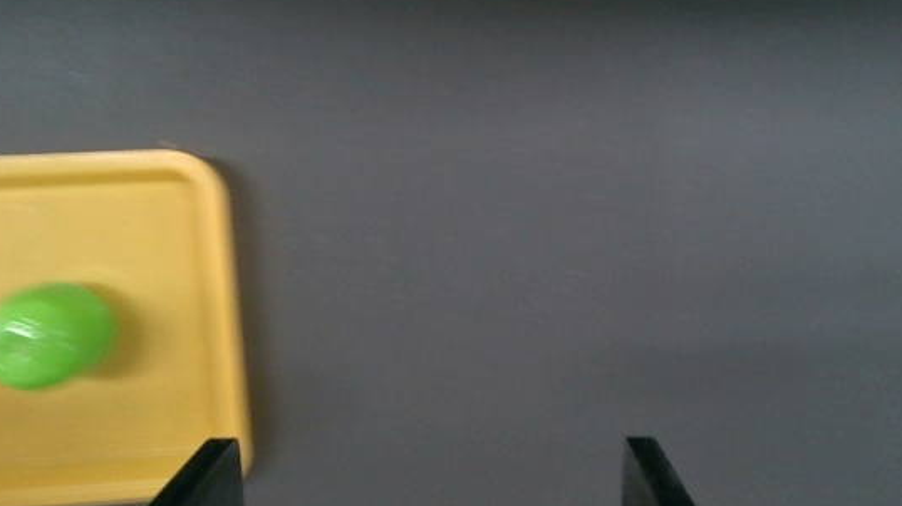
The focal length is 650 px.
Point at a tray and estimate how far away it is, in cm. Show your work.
Location: (131, 225)
Endpoints: (73, 155), (87, 503)
Apparent span = sqrt((87 - 73)^2 + (503 - 155)^2) = 348 px
Real span: about 26.6 cm
Distance from the camera = focal length * real span / apparent span = 650 * 26.6 / 348 = 49.7 cm
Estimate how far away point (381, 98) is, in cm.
49.7
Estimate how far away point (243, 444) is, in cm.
49.9
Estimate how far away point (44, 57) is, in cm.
46.7
